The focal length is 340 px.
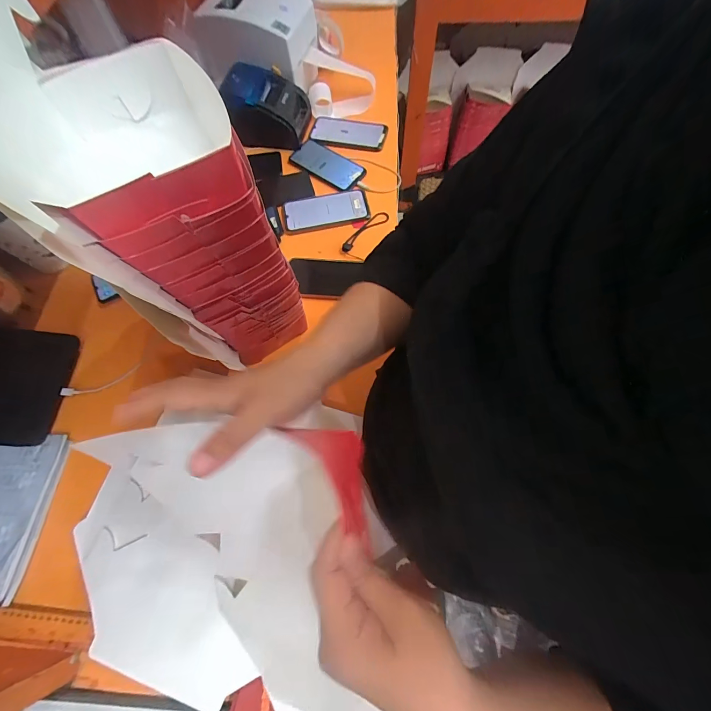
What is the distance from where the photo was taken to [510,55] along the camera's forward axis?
1145 mm

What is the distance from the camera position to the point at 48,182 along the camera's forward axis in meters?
0.354

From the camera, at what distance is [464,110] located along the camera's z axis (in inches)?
52.98

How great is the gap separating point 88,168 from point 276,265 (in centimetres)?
21.4

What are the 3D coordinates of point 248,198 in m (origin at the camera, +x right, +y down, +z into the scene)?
(-0.089, -0.131, 0.283)

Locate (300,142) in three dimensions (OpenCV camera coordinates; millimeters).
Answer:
(-121, -473, 753)

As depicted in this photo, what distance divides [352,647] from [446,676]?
5.6 cm

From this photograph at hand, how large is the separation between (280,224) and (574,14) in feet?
4.056

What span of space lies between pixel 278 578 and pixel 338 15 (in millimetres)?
1329

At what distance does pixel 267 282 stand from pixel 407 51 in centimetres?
120.3

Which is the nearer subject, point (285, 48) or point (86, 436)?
point (86, 436)

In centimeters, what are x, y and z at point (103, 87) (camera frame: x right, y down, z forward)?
(-22.7, -24.2, 30.6)

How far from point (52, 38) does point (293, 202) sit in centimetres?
74.4

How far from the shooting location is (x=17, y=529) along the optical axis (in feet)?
1.464

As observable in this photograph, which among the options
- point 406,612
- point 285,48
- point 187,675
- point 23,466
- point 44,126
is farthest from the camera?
point 285,48

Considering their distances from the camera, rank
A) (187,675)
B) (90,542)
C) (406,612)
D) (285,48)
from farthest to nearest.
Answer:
(285,48) > (90,542) > (187,675) > (406,612)

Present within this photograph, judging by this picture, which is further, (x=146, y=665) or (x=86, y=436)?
(x=86, y=436)

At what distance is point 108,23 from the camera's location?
2.218 feet

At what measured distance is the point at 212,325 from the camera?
1.297 feet

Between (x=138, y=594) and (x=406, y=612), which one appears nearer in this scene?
(x=406, y=612)

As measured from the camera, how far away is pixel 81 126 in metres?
0.321

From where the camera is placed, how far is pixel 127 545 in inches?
17.03

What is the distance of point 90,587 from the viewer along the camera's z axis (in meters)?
0.413
